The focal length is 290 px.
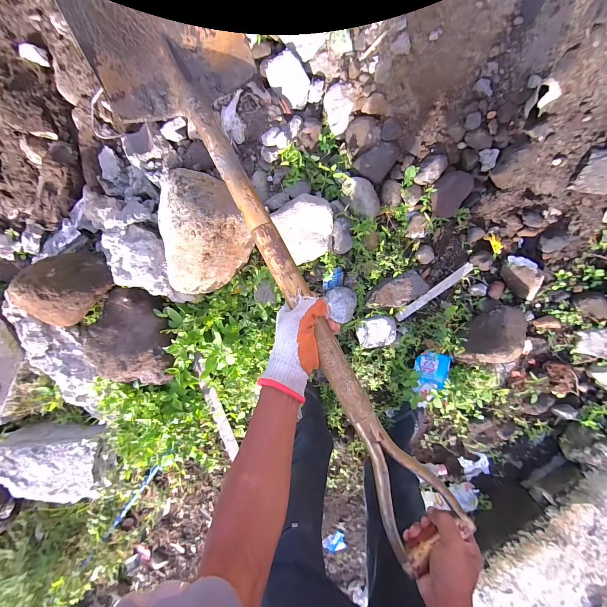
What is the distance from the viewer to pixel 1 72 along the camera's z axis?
835 millimetres

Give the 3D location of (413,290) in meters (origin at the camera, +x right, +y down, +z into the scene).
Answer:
(0.339, -0.040, 0.888)

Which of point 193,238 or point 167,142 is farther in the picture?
point 167,142

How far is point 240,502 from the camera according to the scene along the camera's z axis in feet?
1.04

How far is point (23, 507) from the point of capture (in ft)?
3.94

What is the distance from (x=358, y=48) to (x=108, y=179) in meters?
0.81

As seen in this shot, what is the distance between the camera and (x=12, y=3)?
2.624 ft

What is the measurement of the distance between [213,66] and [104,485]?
128.1 cm

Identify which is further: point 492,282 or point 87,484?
point 87,484

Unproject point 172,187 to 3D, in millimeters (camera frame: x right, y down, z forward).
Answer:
(-348, -308, 770)

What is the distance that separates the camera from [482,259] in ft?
2.81

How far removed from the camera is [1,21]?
81.7 centimetres

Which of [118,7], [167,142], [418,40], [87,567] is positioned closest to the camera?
[118,7]

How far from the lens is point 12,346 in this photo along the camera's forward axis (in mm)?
989

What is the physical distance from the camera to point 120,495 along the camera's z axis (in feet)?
3.84

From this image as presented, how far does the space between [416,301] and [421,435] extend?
18.66 inches

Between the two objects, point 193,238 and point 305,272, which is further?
point 305,272

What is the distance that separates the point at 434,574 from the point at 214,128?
0.66 metres

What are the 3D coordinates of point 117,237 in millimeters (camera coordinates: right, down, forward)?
(-538, -192, 838)

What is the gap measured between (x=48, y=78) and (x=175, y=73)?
0.76 metres

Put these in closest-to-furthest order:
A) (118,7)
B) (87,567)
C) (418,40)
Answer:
(118,7) < (418,40) < (87,567)

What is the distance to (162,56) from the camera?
433 mm

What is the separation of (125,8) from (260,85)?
450 mm
